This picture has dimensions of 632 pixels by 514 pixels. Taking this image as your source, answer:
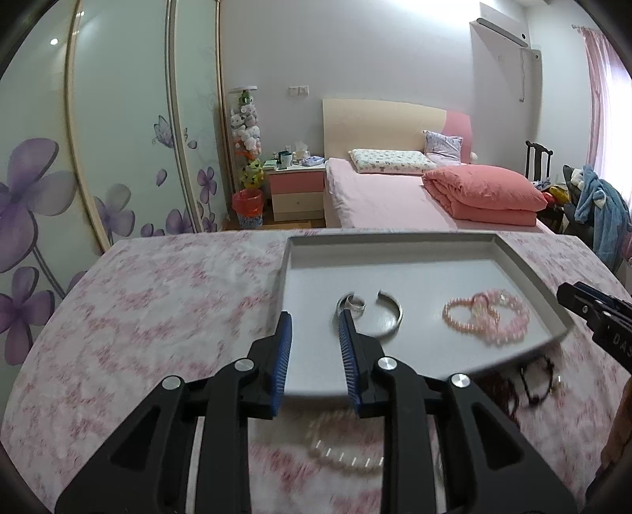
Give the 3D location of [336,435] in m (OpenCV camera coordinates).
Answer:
(0.016, 0.129, 0.143)

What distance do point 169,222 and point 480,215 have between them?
170.3cm

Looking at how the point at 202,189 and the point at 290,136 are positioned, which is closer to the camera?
the point at 202,189

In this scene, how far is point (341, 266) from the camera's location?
30.9cm

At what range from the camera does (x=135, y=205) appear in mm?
872

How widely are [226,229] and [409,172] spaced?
5.181ft

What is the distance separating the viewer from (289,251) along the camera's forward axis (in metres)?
0.305

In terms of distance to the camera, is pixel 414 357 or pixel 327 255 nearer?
pixel 414 357

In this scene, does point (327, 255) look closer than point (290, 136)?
Yes

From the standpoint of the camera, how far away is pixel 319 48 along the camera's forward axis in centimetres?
153.1

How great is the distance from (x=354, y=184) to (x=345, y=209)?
364 millimetres

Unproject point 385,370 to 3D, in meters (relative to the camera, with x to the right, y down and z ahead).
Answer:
(0.023, 0.037, 0.071)

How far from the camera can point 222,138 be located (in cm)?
185.6

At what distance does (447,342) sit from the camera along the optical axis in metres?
0.202

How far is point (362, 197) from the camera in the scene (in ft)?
4.377

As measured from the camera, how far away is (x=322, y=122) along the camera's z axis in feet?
6.305

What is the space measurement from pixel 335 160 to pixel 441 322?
1.963m
